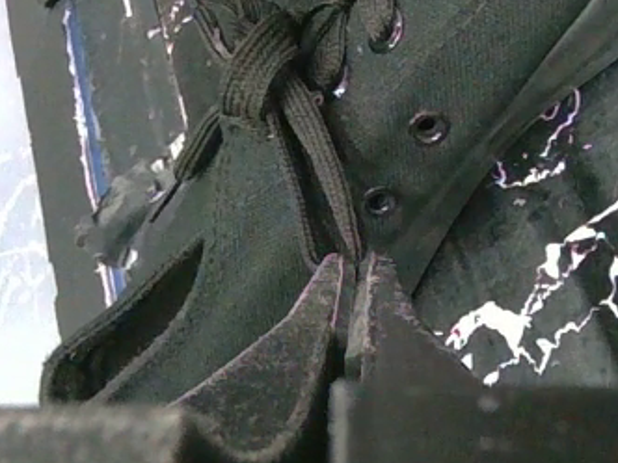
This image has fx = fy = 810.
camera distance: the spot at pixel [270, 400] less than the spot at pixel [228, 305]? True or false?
true

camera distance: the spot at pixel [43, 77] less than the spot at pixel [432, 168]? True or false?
false

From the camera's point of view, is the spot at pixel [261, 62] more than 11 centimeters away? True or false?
true

